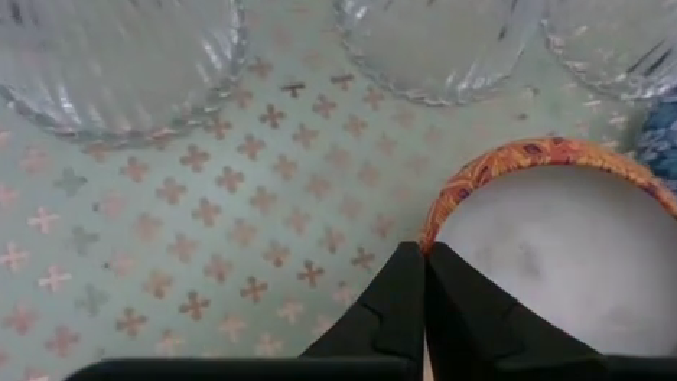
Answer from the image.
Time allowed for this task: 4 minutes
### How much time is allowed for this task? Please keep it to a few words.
4 minutes

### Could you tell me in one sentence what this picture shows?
Black gripper fingers are next to a round white object with an orange-patterned rim, on a pale green surface with a cross pattern, with three clear glass items along the top.

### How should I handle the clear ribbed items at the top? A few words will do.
Gently, since glass can break.

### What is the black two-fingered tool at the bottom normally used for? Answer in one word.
Gripping

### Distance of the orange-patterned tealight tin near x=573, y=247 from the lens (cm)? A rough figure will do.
12 cm

